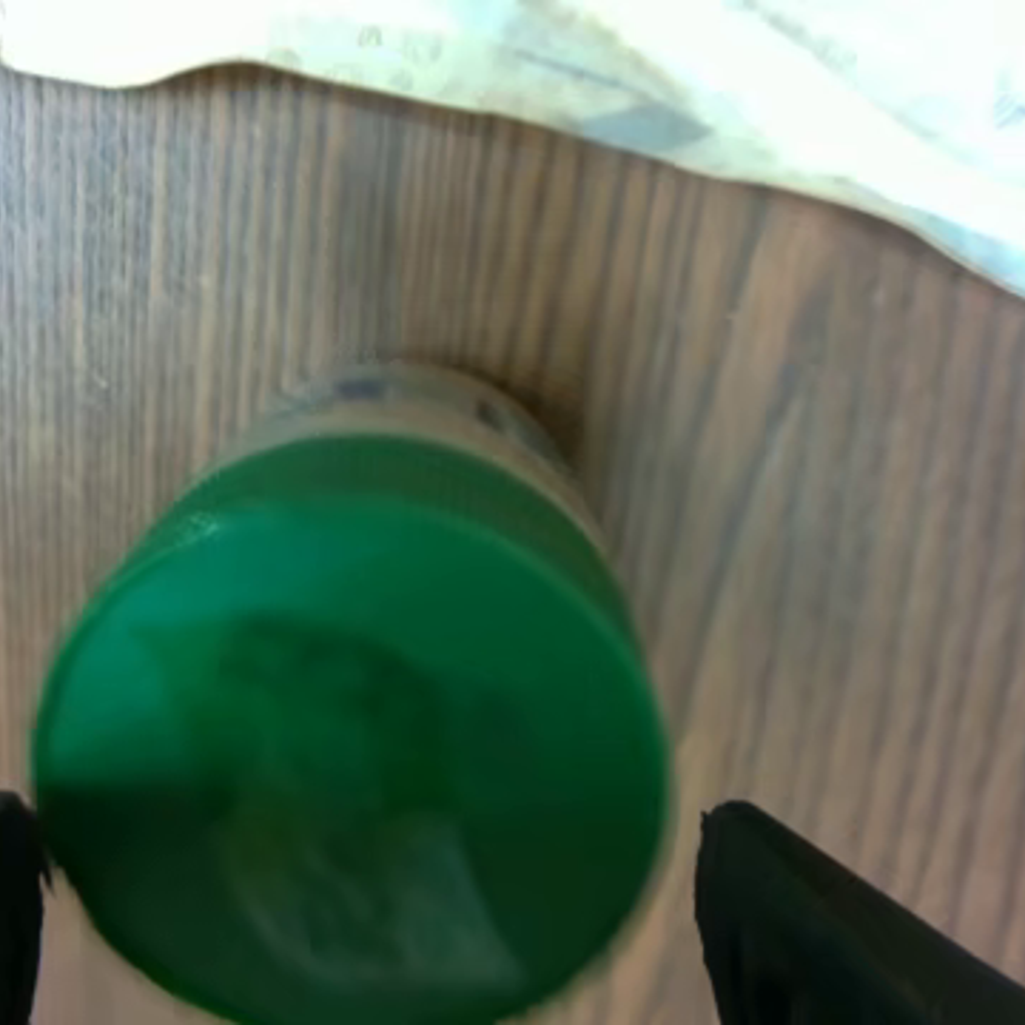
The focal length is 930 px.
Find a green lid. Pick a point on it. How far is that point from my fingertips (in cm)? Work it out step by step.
Where the fingertips would meet: pixel (391, 848), depth ≈ 9.5 cm
Green lid: pixel (354, 755), depth ≈ 8.3 cm
Ahead = object depth − fingertip depth = 8.3 − 9.5 = -1.2 cm
Right of the fingertips ≈ -0.3 cm
Down from the fingertips ≈ -1.3 cm
Total distance = √(ahead² + right² + down²) = √((-1.2)² + (-0.3)² + (-1.3)²) = 1.8 cm
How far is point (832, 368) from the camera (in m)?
0.159
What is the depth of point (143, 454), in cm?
17.3
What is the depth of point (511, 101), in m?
0.129
